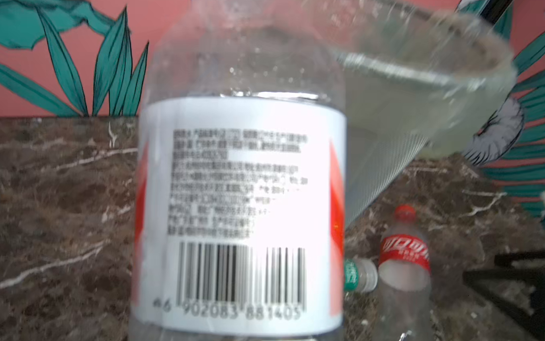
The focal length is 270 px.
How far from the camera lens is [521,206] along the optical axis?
0.67m

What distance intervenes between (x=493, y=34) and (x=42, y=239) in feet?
1.87

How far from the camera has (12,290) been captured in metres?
0.27

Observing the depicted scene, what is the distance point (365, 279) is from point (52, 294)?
391mm

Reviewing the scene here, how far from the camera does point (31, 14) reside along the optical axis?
0.39m

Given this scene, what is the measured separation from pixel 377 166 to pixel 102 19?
19.34 inches

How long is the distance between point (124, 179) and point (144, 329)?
0.42m

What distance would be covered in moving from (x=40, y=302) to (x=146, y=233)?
0.34m

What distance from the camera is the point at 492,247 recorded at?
550 mm

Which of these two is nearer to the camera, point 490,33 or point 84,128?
point 490,33

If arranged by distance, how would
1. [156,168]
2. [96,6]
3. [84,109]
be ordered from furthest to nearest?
[84,109]
[96,6]
[156,168]

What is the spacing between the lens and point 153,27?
1.574 feet

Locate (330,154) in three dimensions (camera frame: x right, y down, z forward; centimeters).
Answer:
(1.4, -0.4, 7.1)

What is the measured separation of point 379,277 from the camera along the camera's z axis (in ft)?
1.36

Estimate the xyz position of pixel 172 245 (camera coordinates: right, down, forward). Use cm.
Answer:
(-2.3, 1.6, 5.8)

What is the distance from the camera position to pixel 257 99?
0.06 meters

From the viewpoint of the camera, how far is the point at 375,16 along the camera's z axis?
1.330ft

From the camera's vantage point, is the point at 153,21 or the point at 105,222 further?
the point at 153,21

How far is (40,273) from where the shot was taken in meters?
0.29

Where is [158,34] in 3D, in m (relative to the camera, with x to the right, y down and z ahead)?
(-0.218, -0.242, 0.491)

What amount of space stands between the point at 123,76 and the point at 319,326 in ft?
1.91

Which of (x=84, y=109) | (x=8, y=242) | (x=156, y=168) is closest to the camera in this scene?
(x=156, y=168)

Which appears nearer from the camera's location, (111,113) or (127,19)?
(127,19)
